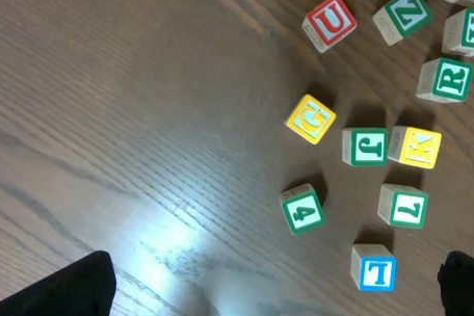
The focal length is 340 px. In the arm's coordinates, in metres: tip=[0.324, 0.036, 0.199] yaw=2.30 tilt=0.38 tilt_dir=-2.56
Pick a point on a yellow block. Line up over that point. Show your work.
Yellow block: at (310, 120)
Where the gripper would land: (260, 171)
Gap right in the picture ≈ 0.039 m
Gap up in the picture ≈ 0.045 m
Picture right, in the arm's axes = (cos(yaw), sin(yaw)) = (cos(2.30), sin(2.30)) = (-0.666, 0.746)
Picture up, in the arm's axes = (-sin(yaw), cos(yaw)) = (-0.746, -0.666)
Move = gap right * picture right + gap up * picture up = 0.039 * (-0.666, 0.746) + 0.045 * (-0.746, -0.666) = (-0.060, -0.001) m
Target = tip + move = (0.324, 0.036) + (-0.060, -0.001) = (0.264, 0.035) m
Distance to move = sqrt((-0.060)^2 + (-0.001)^2) = 0.060 m
Lined up to begin with (within 0.02 m)? 0.060 >= 0.02, so no
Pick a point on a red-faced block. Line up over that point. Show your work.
Red-faced block: at (328, 23)
Where the gripper would land: (260, 171)
Gap right in the picture ≈ 0.052 m
Gap up in the picture ≈ 0.120 m
Picture right, in the arm's axes = (cos(yaw), sin(yaw)) = (cos(2.30), sin(2.30)) = (-0.666, 0.746)
Picture up, in the arm's axes = (-sin(yaw), cos(yaw)) = (-0.746, -0.666)
Move = gap right * picture right + gap up * picture up = 0.052 * (-0.666, 0.746) + 0.120 * (-0.746, -0.666) = (-0.124, -0.041) m
Target = tip + move = (0.324, 0.036) + (-0.124, -0.041) = (0.200, -0.005) m
Distance to move = sqrt((-0.124)^2 + (-0.041)^2) = 0.131 m
Lined up to begin with (within 0.02 m)? 0.131 >= 0.02, so no
